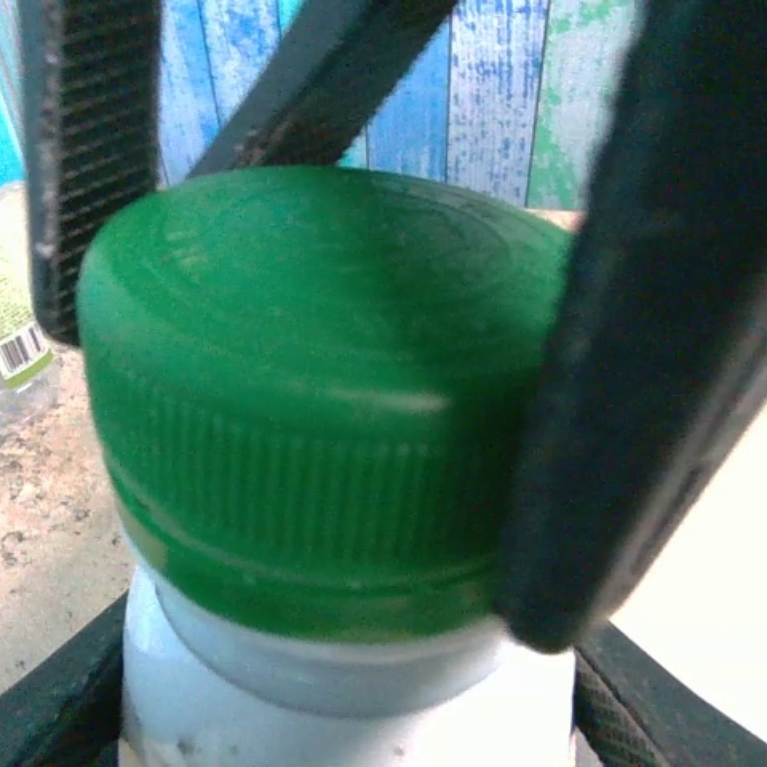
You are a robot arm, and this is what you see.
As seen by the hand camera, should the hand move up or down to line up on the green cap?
up
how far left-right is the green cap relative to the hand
0.3 cm to the right
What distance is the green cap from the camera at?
approx. 4.9 cm
